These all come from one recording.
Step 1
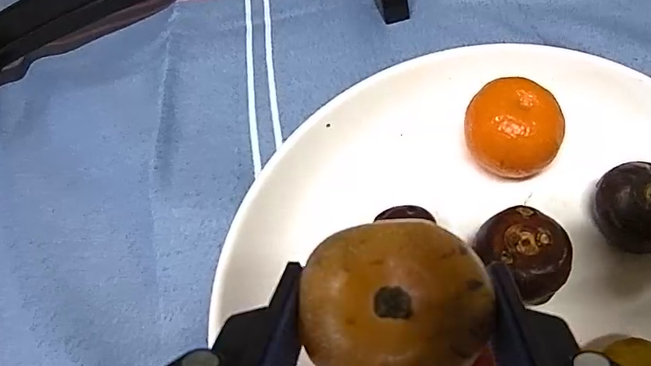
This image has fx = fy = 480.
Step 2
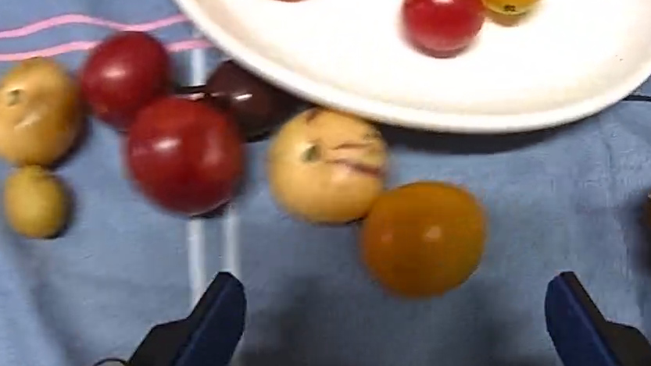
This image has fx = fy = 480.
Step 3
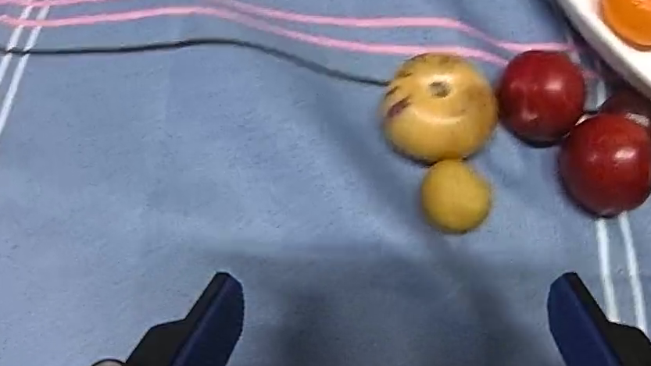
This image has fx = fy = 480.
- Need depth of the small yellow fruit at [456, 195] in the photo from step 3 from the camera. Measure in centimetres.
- The small yellow fruit at [456, 195] in the photo from step 3 sits 17.3 centimeters from the camera.
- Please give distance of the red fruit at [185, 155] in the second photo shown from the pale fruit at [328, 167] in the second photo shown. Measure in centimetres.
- The vector from the red fruit at [185, 155] in the second photo shown to the pale fruit at [328, 167] in the second photo shown has a length of 4.5 centimeters.
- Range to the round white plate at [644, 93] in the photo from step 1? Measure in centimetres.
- The round white plate at [644, 93] in the photo from step 1 sits 21.5 centimeters from the camera.
